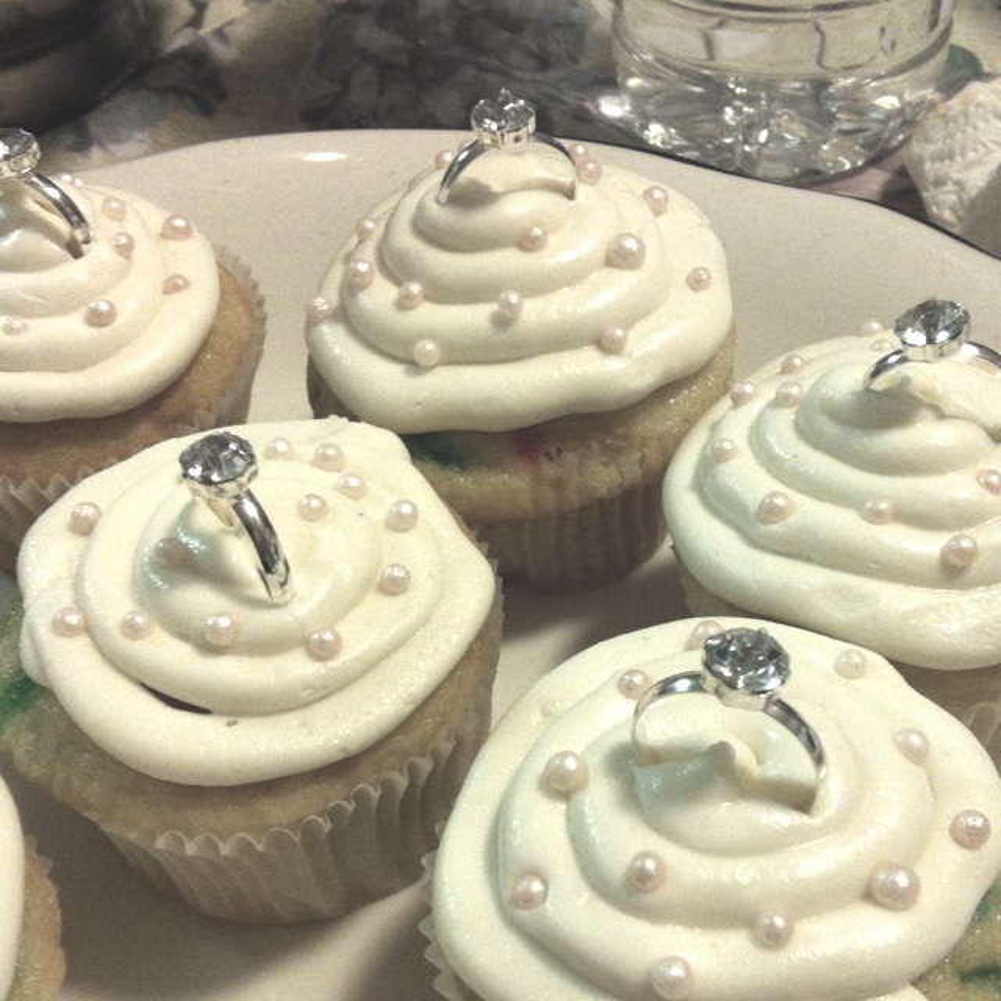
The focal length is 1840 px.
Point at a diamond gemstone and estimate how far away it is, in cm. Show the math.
Location: (746, 660)
Edges: (703, 648), (789, 674)
Apparent span = √((789 - 703)² + (674 - 648)²) = 90 px
Actual span ≈ 1.1 cm
Distance = focal length × actual span / apparent span = 1840 × 1.1 / 90 = 22.5 cm
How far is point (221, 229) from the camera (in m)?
0.39
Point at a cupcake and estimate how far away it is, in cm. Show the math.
Location: (532, 346)
Edges: (476, 111), (617, 576)
Apparent span = √((617 - 476)² + (576 - 111)²) = 486 px
Actual span ≈ 8.1 cm
Distance = focal length × actual span / apparent span = 1840 × 8.1 / 486 = 30.7 cm
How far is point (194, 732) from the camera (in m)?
0.25
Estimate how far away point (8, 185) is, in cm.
31.3
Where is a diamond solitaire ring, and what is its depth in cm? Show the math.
Location: (742, 682)
Edges: (665, 678), (818, 739)
Apparent span = √((818 - 665)² + (739 - 678)²) = 165 px
Actual span ≈ 2.0 cm
Distance = focal length × actual span / apparent span = 1840 × 2.0 / 165 = 22.3 cm
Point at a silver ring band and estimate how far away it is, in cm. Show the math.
Location: (238, 502)
Edges: (202, 438), (290, 599)
Apparent span = √((290 - 202)² + (599 - 438)²) = 183 px
Actual span ≈ 2.5 cm
Distance = focal length × actual span / apparent span = 1840 × 2.5 / 183 = 25.1 cm
